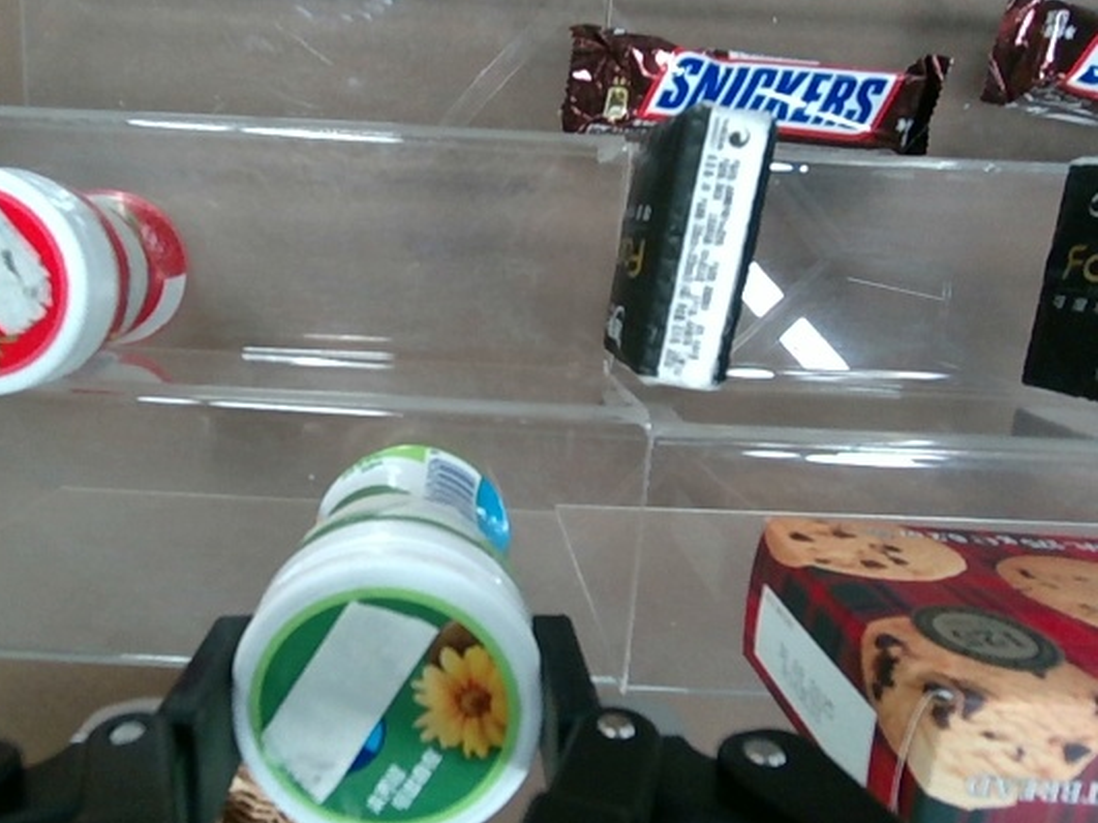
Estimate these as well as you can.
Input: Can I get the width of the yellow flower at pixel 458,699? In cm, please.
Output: Approx. 1.6 centimeters.
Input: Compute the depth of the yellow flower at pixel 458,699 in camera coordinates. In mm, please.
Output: Approx. 134 millimeters.
